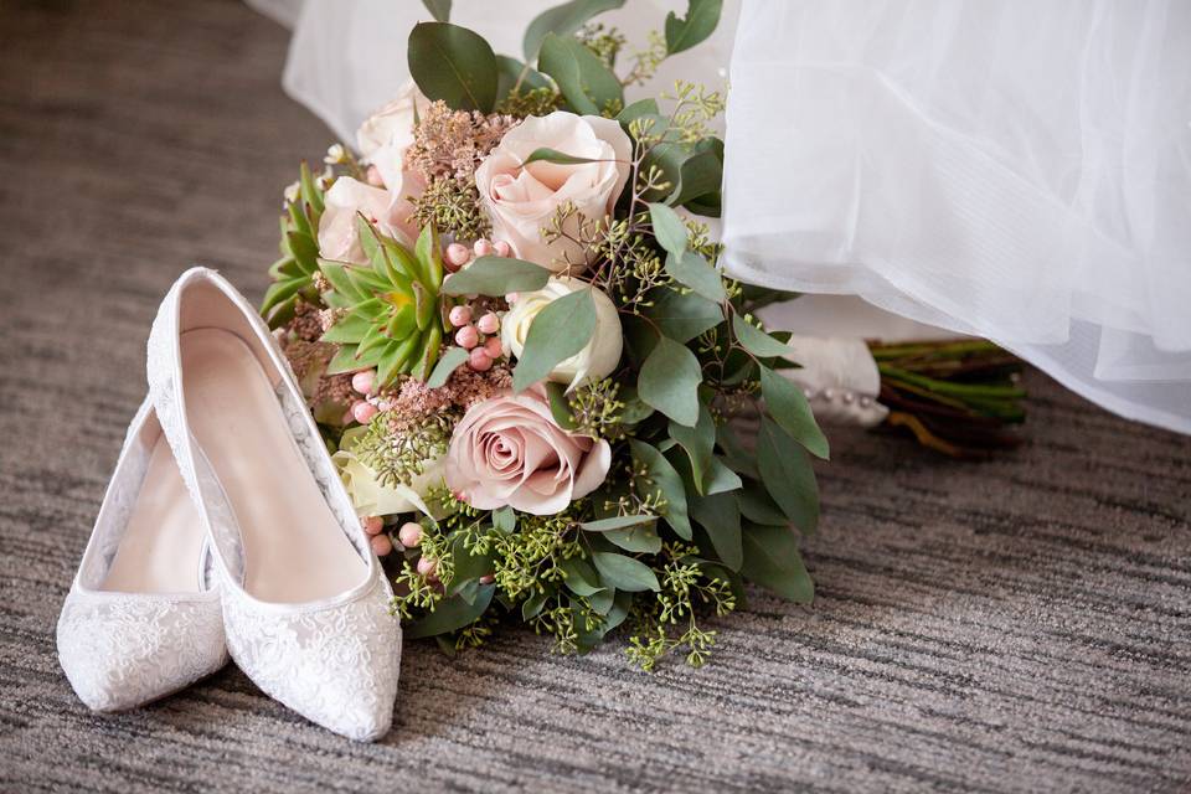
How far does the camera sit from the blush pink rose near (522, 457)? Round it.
75 centimeters

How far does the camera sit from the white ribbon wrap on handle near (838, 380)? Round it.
97 centimeters

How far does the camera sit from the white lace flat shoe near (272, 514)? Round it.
84 centimeters

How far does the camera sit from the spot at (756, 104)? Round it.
76 centimeters

